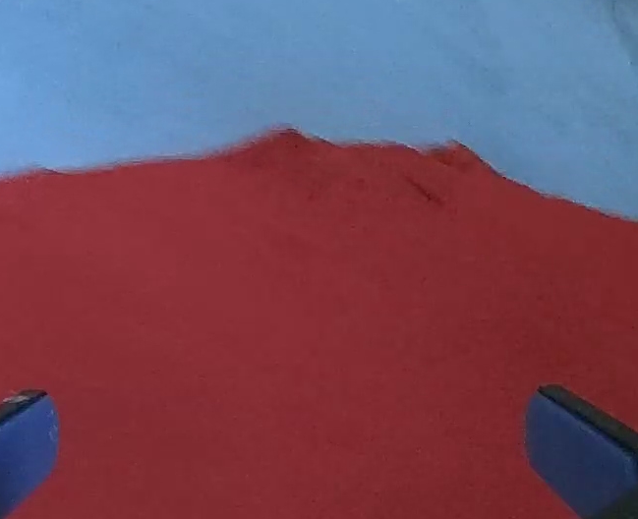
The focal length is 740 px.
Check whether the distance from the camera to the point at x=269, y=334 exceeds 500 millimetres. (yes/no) no
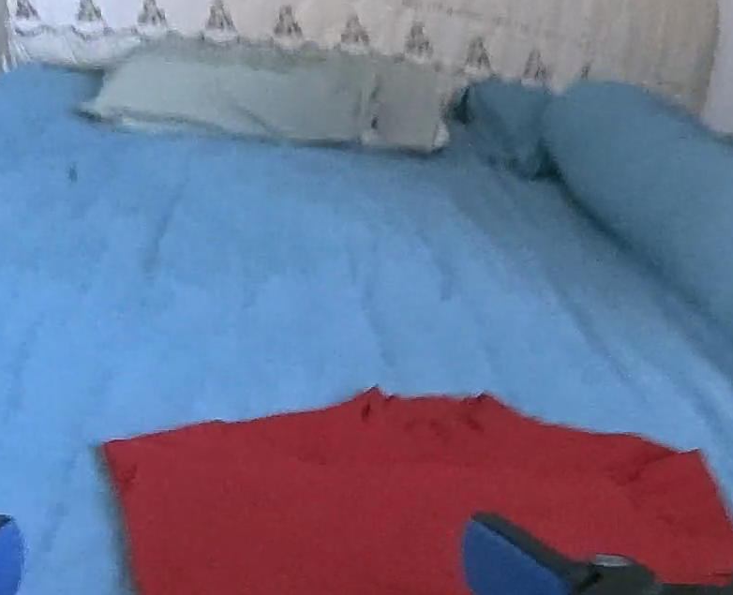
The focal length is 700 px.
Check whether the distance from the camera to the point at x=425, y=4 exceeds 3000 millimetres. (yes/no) no
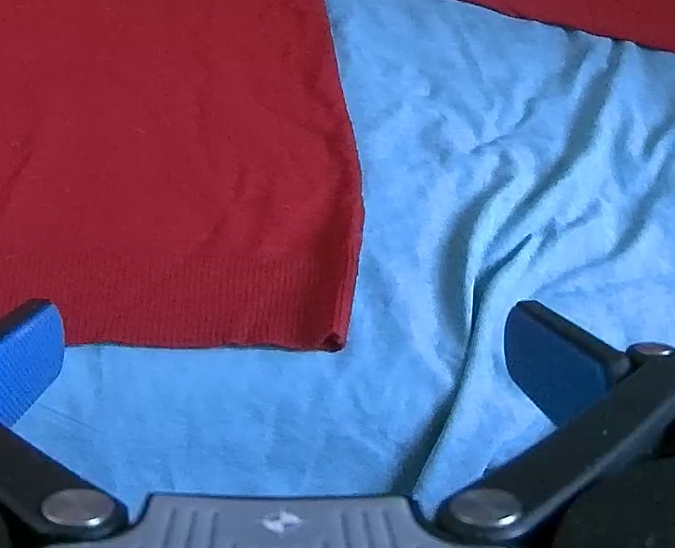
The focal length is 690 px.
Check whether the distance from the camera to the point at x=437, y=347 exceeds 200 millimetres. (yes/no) yes
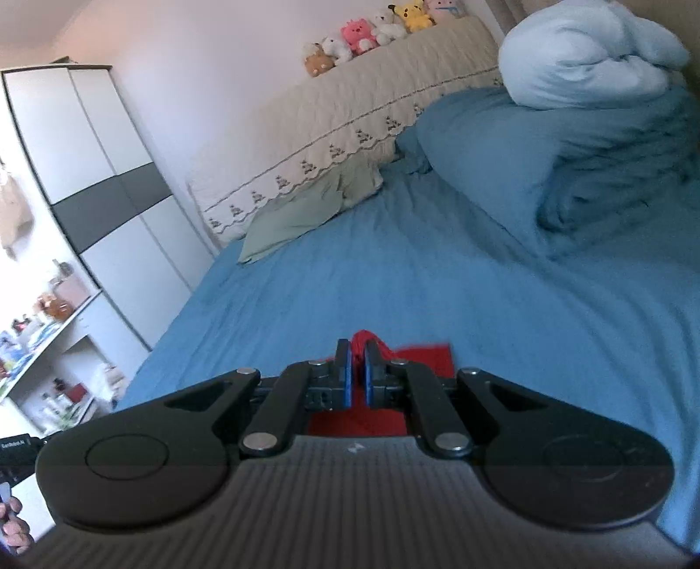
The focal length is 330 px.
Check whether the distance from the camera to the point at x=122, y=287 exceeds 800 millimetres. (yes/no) yes
